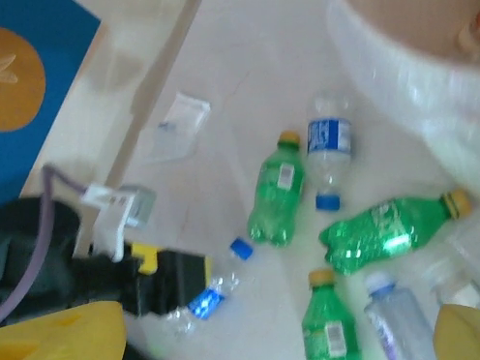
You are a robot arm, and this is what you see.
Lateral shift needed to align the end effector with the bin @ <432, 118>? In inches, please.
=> right by 3.2 in
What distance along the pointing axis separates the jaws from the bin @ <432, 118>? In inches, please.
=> 5.1 in
